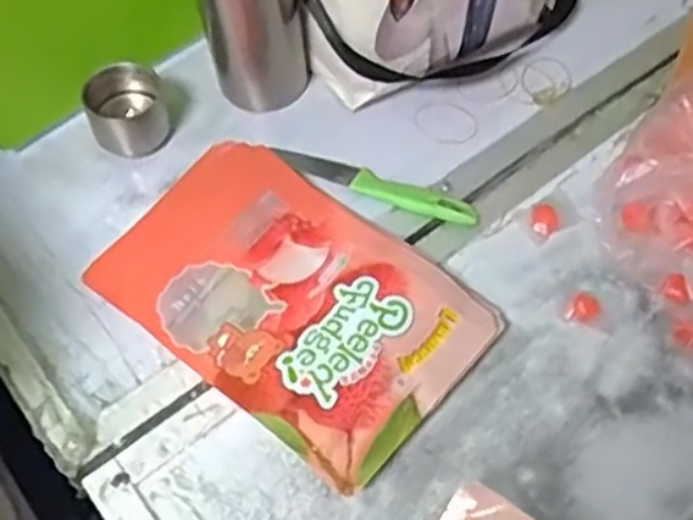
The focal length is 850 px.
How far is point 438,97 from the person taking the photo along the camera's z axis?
717mm

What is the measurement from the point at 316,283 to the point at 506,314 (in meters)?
0.14

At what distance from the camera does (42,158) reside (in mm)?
701

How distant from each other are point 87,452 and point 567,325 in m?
0.34

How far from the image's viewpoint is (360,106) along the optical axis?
0.70m

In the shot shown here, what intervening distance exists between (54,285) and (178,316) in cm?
10.5

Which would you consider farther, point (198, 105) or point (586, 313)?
point (198, 105)

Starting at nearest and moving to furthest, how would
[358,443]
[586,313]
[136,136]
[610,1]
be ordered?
[358,443]
[586,313]
[136,136]
[610,1]

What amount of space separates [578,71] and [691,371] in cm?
29.0

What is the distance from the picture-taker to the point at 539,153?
2.244 feet

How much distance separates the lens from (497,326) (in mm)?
573

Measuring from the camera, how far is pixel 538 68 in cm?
73.0

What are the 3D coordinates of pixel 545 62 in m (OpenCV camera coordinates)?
(0.173, -0.171, 0.736)

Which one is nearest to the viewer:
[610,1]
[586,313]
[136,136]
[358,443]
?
[358,443]

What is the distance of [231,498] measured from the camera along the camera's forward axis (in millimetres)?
547

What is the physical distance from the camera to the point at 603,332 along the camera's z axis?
593 millimetres

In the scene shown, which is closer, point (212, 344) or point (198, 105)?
point (212, 344)

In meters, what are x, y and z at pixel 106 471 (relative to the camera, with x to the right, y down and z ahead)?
(-0.157, 0.138, 0.559)

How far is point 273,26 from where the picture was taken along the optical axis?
65.3 cm

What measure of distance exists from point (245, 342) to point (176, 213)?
0.13 metres

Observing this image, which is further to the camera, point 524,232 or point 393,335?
point 524,232

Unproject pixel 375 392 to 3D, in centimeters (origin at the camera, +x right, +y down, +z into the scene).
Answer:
(1.8, 8.5, 54.7)

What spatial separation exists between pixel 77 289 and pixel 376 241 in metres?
0.22
